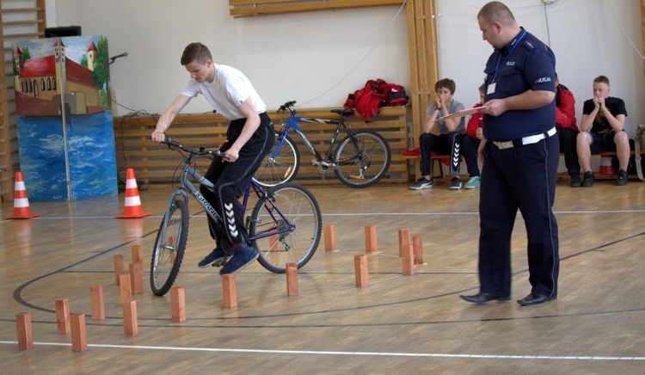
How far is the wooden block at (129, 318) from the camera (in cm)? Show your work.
Edges: (129, 300), (131, 336)
Real size ≈ 20.0 cm
Apparent size = √((131 − 129)² + (336 − 300)²) = 36 px
Focal length ≈ 1010 px
Distance = focal length × real size / apparent size = 1010 × 20.0 / 36 = 561.1 cm
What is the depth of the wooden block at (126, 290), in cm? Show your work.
Edges: (124, 272), (126, 302)
Real size ≈ 18.4 cm
Apparent size = √((126 − 124)² + (302 − 272)²) = 30 px
Distance = focal length × real size / apparent size = 1010 × 18.4 / 30 = 619.5 cm
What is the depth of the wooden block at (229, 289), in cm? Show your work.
Edges: (228, 274), (230, 308)
Real size ≈ 21.5 cm
Apparent size = √((230 − 228)² + (308 − 274)²) = 34 px
Distance = focal length × real size / apparent size = 1010 × 21.5 / 34 = 638.7 cm
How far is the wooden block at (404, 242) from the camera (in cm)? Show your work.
Edges: (400, 229), (401, 257)
Real size ≈ 20.6 cm
Apparent size = √((401 − 400)² + (257 − 229)²) = 28 px
Distance = focal length × real size / apparent size = 1010 × 20.6 / 28 = 743.1 cm
